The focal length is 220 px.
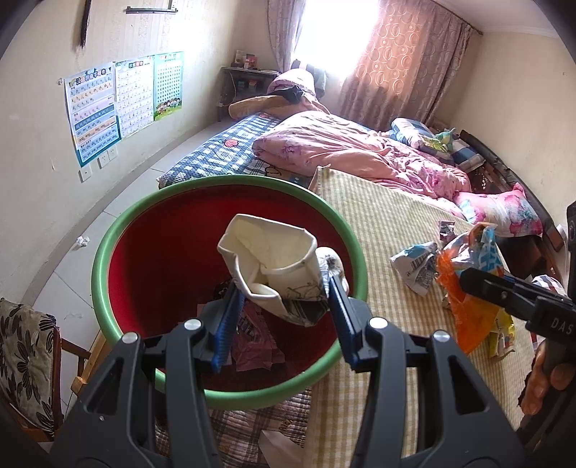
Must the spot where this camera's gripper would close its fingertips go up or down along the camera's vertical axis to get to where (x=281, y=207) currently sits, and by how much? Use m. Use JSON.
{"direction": "up", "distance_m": 0.057}

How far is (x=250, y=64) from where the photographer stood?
7.575ft

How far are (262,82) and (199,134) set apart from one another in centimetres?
106.1

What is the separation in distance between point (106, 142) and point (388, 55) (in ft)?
9.769

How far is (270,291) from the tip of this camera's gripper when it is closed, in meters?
0.041

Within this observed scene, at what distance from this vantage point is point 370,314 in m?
0.083

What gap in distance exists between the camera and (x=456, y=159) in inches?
61.20

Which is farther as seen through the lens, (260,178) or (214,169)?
(214,169)

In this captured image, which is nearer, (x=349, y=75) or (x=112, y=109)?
(x=112, y=109)

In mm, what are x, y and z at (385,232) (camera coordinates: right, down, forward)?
(154, 10, 323)

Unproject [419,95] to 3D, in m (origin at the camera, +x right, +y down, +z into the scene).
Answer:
(1.703, -1.671, 2.103)

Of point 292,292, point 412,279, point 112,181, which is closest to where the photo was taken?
point 292,292

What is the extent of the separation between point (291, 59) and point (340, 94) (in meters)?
0.760

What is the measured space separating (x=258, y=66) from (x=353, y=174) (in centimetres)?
245.4

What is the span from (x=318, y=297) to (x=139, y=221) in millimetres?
195

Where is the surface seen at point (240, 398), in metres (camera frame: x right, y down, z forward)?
(-0.028, 0.104, 0.101)

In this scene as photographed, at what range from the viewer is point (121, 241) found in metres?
0.166

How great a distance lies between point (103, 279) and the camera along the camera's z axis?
0.401ft

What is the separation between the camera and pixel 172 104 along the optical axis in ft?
5.252

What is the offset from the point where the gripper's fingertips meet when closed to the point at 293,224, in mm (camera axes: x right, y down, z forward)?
(9, -37, 137)

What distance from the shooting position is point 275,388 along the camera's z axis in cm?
11.1

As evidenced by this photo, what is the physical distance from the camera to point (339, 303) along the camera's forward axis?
0.090m

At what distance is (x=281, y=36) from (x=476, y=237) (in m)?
2.948

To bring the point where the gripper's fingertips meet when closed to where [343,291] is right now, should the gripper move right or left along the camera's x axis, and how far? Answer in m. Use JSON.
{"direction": "right", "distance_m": 0.027}

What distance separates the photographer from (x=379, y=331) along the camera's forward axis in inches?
2.73

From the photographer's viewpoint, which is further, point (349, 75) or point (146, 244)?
point (349, 75)

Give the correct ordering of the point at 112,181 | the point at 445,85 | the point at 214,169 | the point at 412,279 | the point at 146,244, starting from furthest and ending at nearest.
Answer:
the point at 445,85 → the point at 112,181 → the point at 214,169 → the point at 412,279 → the point at 146,244
